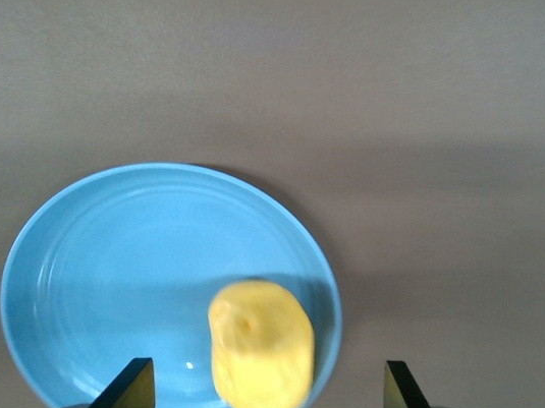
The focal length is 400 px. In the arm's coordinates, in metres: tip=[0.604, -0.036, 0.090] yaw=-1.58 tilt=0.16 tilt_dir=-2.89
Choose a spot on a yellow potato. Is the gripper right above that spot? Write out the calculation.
Yellow potato: pixel (263, 352)
Where the gripper would land: (274, 302)
Gap right in the image: about -0.006 m
Gap up in the image: about -0.022 m
Image right, in the arm's axes = (cos(yaw), sin(yaw)) = (cos(-1.58), sin(-1.58)) = (-0.009, -1.000)
Image up, in the arm's axes = (-sin(yaw), cos(yaw)) = (1.000, -0.009)
Move = gap right * image right + gap up * image up = -0.006 * (-0.009, -1.000) + (-0.022) * (1.000, -0.009) = (-0.022, 0.006) m
New position = tip + move = (0.604, -0.036) + (-0.022, 0.006) = (0.582, -0.030) m
Distance to move = sqrt((-0.022)^2 + 0.006^2) = 0.023 m
Lined up (within 0.02 m)? 0.023 >= 0.02, so no
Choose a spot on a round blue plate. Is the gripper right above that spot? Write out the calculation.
Round blue plate: pixel (104, 276)
Where the gripper would land: (274, 302)
Gap right in the image: about -0.107 m
Gap up in the image: about 0.005 m
Image right, in the arm's axes = (cos(yaw), sin(yaw)) = (cos(-1.58), sin(-1.58)) = (-0.009, -1.000)
Image up, in the arm's axes = (-sin(yaw), cos(yaw)) = (1.000, -0.009)
Move = gap right * image right + gap up * image up = -0.107 * (-0.009, -1.000) + 0.005 * (1.000, -0.009) = (0.006, 0.107) m
New position = tip + move = (0.604, -0.036) + (0.006, 0.107) = (0.610, 0.071) m
Distance to move = sqrt(0.006^2 + 0.107^2) = 0.107 m
Lined up (within 0.02 m)? 0.107 >= 0.02, so no
